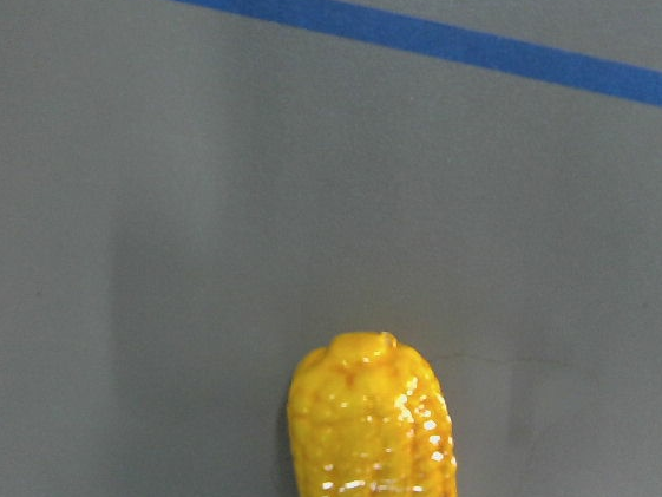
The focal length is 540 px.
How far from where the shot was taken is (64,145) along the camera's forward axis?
16.6 cm

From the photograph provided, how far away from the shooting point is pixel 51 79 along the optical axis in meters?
0.16

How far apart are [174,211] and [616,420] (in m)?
0.16

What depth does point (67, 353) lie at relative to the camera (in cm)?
17.4

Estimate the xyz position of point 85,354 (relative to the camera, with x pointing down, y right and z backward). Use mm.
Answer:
(34, -78, -174)

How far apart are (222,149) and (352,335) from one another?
69mm

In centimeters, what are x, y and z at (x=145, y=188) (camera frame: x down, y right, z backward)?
(-1.9, -5.7, -16.8)

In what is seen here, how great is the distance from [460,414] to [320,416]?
0.06m

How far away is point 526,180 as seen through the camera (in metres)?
0.17

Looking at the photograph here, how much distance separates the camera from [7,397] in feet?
0.58

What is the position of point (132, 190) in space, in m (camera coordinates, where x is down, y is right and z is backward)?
(-0.018, -0.061, -0.168)

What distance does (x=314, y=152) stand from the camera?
0.546 feet

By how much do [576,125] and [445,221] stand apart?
0.05m

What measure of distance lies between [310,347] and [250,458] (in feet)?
0.14

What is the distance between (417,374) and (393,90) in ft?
0.28

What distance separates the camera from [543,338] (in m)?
0.17

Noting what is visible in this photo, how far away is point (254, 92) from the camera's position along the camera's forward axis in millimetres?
164

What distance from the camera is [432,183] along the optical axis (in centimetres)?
16.8
